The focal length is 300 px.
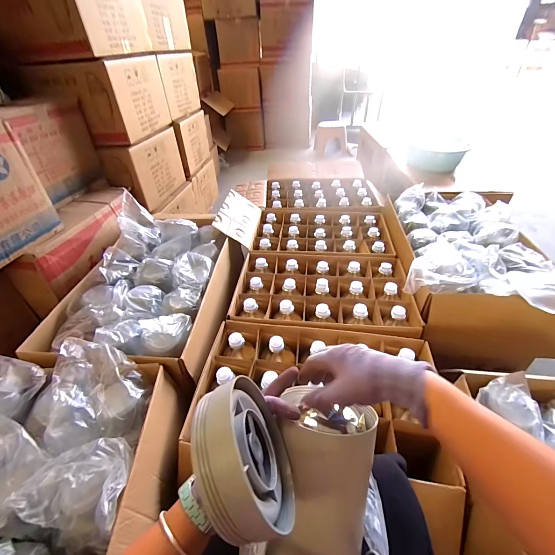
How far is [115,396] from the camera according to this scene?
25.85 inches

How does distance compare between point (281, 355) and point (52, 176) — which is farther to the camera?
point (52, 176)

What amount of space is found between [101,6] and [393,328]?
1.603 metres

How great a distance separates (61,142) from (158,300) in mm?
785

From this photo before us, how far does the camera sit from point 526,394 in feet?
1.957

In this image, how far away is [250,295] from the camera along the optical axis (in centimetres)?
106.2

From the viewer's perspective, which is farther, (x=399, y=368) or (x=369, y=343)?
(x=369, y=343)

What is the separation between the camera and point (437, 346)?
123.9 centimetres

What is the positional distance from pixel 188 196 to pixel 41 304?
1.052 meters

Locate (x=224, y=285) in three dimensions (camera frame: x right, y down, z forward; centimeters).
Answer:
(-19.0, 2.9, 108.9)

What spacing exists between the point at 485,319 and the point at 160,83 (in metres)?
1.842

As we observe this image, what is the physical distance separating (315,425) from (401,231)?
1016mm

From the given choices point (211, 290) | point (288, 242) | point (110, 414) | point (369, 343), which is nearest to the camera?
point (110, 414)

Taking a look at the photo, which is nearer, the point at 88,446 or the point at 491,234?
the point at 88,446

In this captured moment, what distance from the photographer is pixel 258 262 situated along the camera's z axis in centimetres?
116.5

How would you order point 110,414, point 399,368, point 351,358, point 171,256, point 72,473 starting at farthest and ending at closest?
point 171,256 → point 110,414 → point 72,473 → point 351,358 → point 399,368

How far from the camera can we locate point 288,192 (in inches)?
65.98

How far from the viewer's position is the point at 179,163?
176.0 cm

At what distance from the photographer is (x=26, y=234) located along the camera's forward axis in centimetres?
91.6

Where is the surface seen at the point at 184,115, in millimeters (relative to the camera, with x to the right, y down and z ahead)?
(-559, -976, 1821)

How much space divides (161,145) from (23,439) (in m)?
1.429

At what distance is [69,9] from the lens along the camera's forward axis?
108.1 centimetres

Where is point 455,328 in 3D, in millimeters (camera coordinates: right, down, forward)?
(700, 200, 1190)
